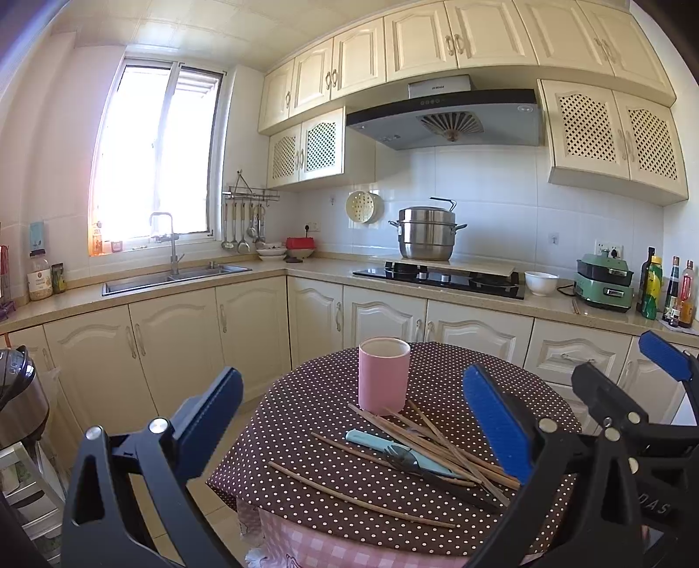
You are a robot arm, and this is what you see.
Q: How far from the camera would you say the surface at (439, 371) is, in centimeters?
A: approx. 54.1 cm
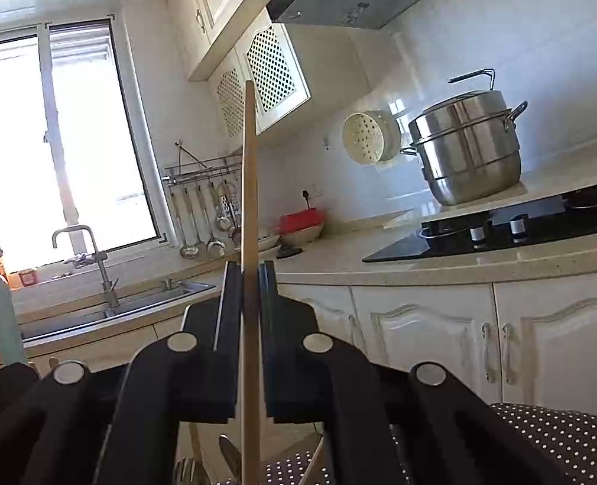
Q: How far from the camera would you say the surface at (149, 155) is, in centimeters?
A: approx. 166.1 cm
